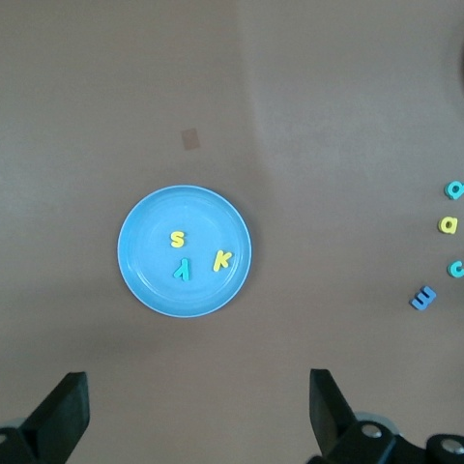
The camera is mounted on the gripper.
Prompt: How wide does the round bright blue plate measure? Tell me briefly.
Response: Roughly 200 mm.

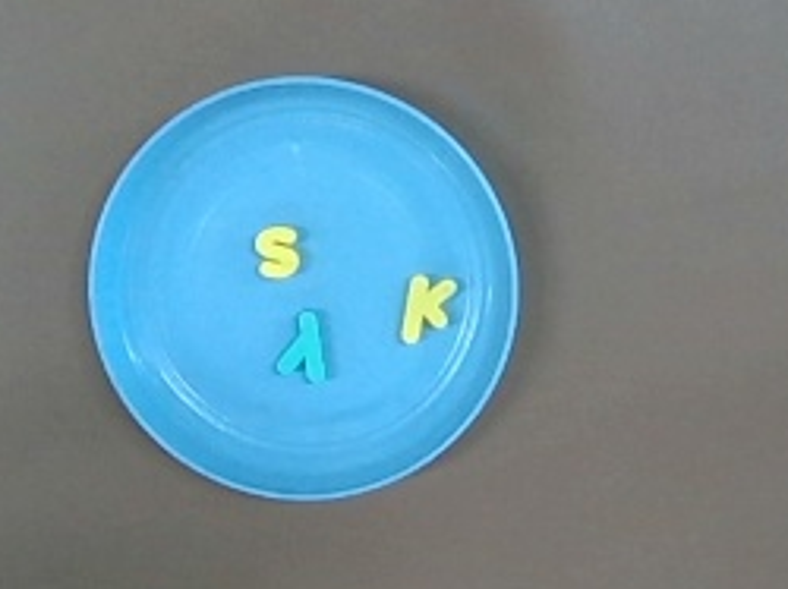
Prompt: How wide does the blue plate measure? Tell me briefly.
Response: Roughly 198 mm.

